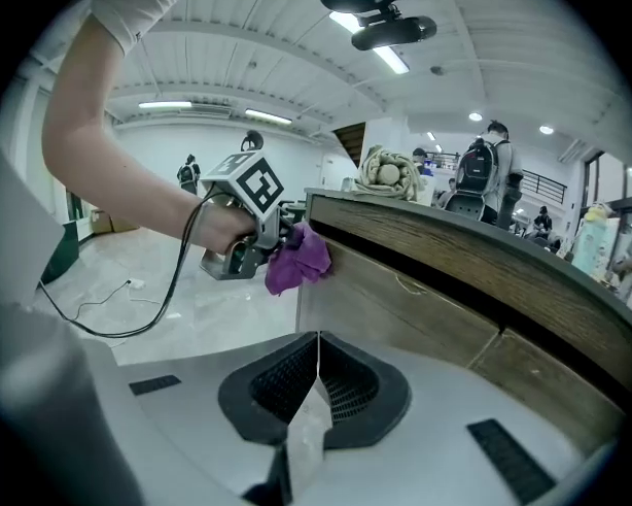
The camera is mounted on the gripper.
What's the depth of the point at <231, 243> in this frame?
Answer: 19.1 centimeters
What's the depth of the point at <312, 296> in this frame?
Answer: 37.2 centimeters
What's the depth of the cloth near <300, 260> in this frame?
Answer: 28.0 centimeters
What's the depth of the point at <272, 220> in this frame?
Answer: 19.4 centimeters
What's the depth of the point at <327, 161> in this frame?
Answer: 512.5 centimeters
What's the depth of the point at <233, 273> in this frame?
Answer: 19.0 centimeters
